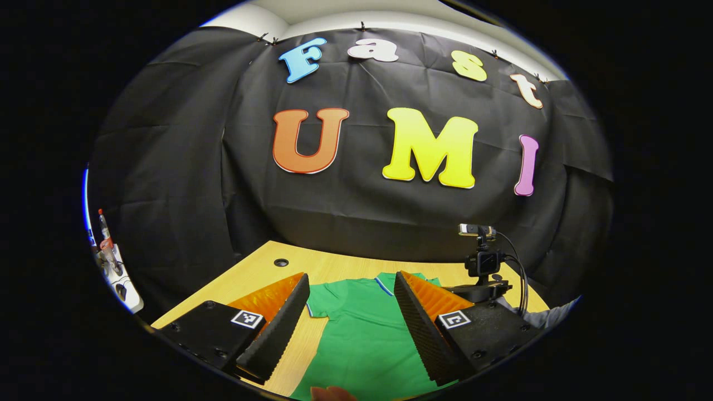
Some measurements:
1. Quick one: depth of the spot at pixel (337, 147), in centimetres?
Estimated at 58.9 centimetres.
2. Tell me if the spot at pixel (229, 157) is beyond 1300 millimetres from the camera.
No.
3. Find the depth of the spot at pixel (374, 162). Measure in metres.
0.578 metres from the camera.
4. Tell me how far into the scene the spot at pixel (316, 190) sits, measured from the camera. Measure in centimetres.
It's roughly 61.4 centimetres from the lens.
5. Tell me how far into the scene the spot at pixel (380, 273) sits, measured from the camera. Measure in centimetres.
Close to 53.6 centimetres.
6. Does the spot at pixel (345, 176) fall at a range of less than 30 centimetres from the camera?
No.
